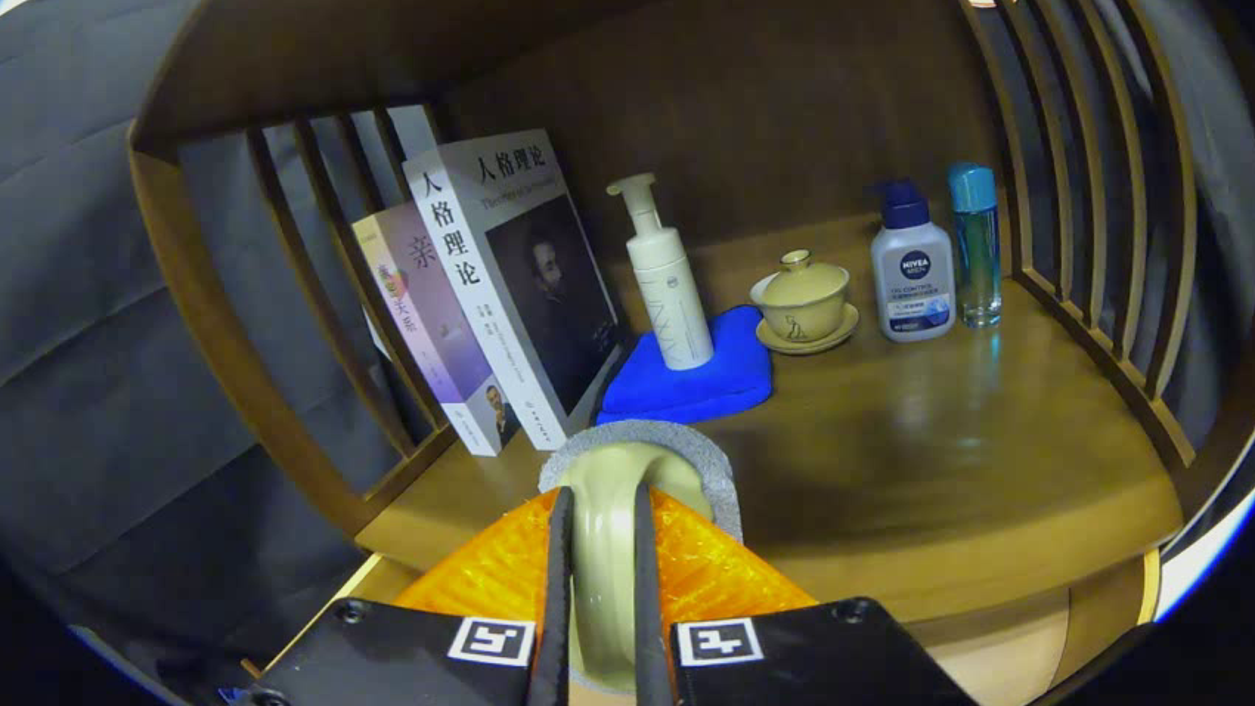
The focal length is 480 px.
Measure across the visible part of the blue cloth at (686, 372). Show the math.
Actual span ≈ 13.1 cm
Edges: (606, 392), (768, 352)
Span in the image = √((768 - 606)² + (392 - 352)²) = 167 px
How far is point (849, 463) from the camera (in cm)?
24.4
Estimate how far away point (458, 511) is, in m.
0.313
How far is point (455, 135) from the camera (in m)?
0.501
